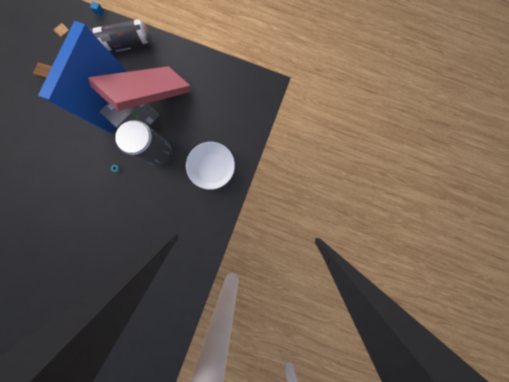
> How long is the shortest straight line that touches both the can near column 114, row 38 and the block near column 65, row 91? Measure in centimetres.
~7 cm
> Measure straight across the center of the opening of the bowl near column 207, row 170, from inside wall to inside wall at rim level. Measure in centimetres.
~11 cm
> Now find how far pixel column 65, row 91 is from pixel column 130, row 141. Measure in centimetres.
~14 cm
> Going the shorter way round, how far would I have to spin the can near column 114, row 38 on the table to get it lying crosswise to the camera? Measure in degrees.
~14°
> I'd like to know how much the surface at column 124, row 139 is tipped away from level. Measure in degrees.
~0°
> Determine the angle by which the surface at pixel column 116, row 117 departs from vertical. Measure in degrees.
~90°
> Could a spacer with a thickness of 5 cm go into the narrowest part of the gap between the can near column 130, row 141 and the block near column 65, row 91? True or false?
true
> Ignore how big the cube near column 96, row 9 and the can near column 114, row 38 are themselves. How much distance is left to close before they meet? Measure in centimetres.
~8 cm
